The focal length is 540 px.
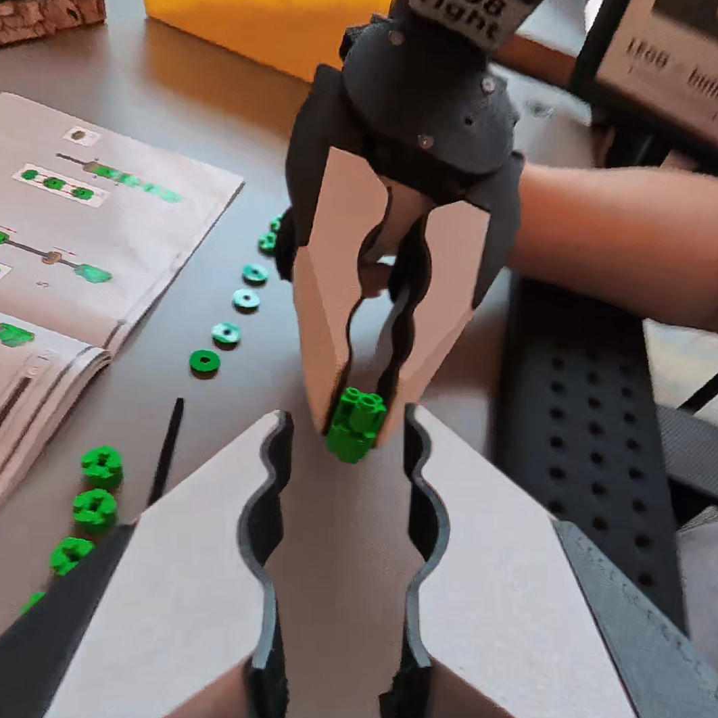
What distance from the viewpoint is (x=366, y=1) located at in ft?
1.640

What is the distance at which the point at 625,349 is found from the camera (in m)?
0.365

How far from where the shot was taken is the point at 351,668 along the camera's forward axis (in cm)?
20.1

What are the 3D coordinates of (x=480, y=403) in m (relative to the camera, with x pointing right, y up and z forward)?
(0.073, -0.029, 0.326)

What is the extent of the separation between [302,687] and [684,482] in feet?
1.330

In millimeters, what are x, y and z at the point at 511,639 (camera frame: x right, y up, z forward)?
(21, -38, 68)

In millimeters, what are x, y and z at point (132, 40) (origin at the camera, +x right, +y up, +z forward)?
(-194, 263, 527)

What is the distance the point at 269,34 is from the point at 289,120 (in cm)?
9.1

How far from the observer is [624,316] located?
392mm

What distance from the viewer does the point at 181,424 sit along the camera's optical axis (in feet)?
0.864

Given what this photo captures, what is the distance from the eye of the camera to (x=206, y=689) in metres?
0.061

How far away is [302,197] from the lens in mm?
203

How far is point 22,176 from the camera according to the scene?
0.363m

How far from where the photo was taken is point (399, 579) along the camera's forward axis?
233 millimetres
